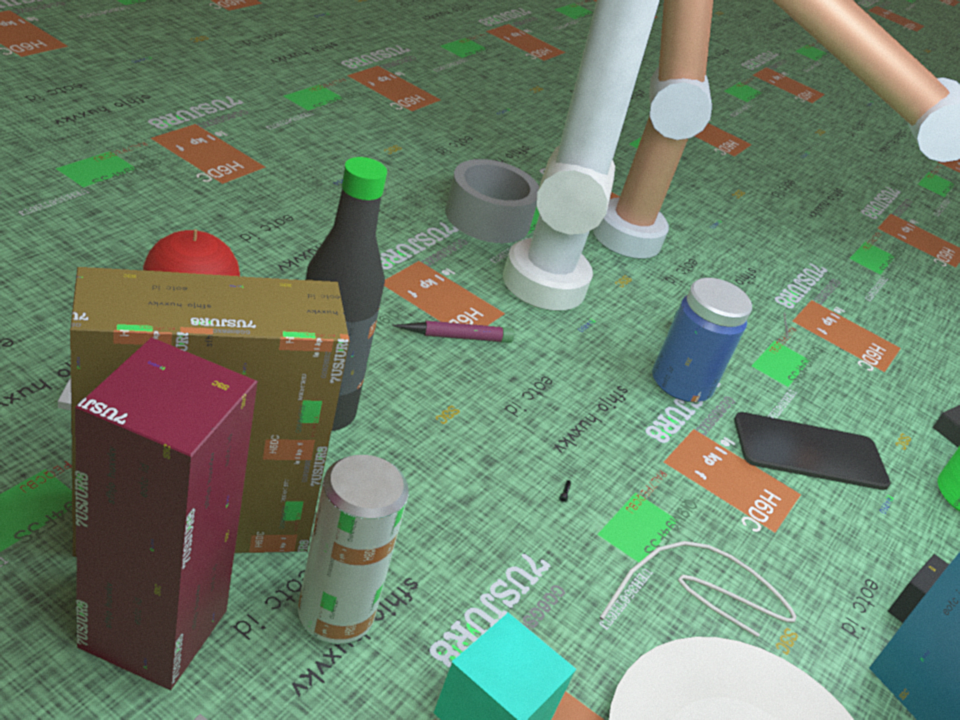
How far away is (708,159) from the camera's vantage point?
1.45 metres

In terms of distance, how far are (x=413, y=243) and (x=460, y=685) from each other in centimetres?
56.7

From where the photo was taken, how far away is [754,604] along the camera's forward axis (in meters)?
0.81

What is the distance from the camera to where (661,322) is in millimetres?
1102

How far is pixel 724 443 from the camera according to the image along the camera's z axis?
968 mm

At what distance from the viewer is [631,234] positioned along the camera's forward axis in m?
1.17

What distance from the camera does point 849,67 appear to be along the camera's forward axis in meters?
1.06

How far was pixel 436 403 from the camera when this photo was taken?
91.7 cm

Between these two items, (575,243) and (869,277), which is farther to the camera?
(869,277)

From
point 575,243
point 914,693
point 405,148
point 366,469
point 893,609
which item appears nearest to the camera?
point 366,469

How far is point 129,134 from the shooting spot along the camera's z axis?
3.757 feet

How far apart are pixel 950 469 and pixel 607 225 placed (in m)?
0.44

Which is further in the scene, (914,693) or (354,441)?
(354,441)

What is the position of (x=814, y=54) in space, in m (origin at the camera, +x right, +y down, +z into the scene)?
(0.615, -0.562, 1.918)

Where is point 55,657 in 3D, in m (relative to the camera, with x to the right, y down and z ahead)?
(-0.264, 0.185, 0.648)

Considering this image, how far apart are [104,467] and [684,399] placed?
23.42 inches

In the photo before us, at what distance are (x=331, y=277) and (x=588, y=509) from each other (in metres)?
0.29

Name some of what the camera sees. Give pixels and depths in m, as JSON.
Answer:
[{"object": "marker", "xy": [460, 331], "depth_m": 0.987}, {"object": "box", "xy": [158, 507], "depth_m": 0.553}]
